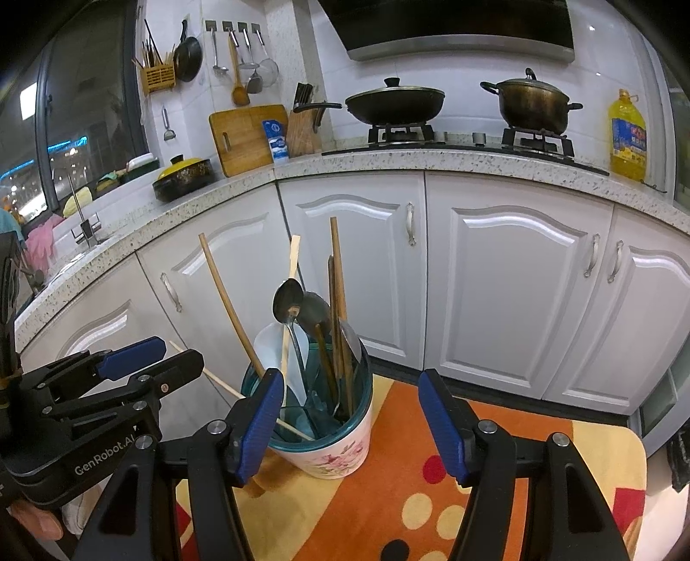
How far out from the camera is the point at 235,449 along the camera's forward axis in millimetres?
70

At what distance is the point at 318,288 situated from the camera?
920 millimetres

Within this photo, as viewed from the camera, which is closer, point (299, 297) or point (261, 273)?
point (299, 297)

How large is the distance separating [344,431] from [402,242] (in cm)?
54.5

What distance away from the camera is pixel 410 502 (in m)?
0.214

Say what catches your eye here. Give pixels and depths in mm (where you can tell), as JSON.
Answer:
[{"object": "spoons", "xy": [305, 307], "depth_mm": 237}, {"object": "holder", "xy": [327, 432]}]

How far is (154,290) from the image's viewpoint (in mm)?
485

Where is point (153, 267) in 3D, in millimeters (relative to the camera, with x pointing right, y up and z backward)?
(-431, 87, -471)

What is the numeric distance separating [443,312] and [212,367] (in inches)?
26.16

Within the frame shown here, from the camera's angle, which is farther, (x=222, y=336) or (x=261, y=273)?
(x=261, y=273)

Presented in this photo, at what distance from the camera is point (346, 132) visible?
3.462 feet

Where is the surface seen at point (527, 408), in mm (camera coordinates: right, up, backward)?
(595, -335, -686)

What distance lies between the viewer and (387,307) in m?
0.805

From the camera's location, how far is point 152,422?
0.270 ft

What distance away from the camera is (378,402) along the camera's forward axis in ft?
1.078

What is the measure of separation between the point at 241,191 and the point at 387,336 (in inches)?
25.13

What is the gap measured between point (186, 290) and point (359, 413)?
55.7 centimetres

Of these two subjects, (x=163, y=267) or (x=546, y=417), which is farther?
(x=163, y=267)
